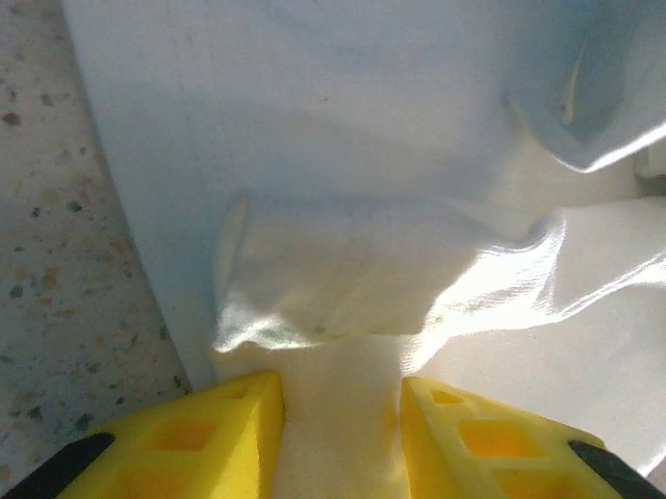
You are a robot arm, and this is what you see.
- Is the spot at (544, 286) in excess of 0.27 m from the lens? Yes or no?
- No.
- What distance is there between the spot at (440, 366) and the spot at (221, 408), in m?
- 0.062 m.
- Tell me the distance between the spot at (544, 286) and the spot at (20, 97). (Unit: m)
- 0.130 m.
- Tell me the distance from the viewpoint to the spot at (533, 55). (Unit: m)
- 0.112 m.
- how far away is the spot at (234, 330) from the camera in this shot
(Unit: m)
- 0.087 m.
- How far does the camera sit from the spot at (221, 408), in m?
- 0.073 m.
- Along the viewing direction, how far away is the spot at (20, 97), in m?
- 0.070 m.
